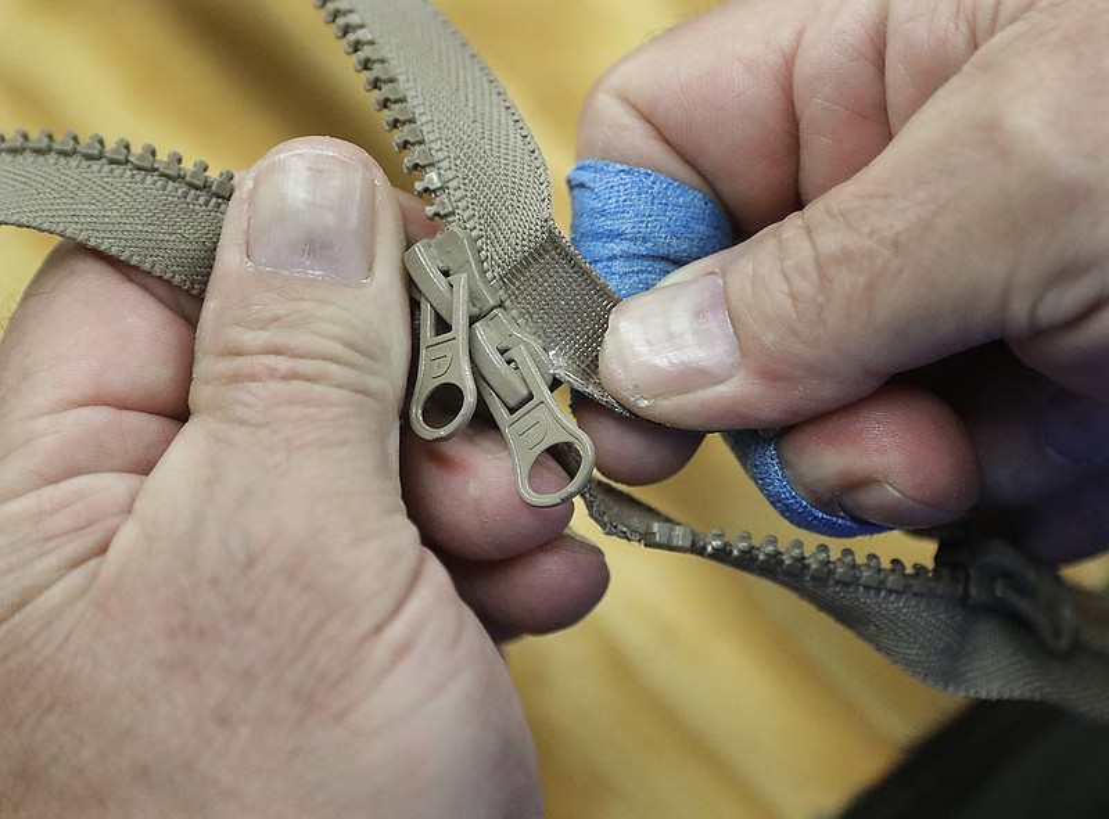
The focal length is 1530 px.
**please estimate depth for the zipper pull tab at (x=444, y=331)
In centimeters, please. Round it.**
18

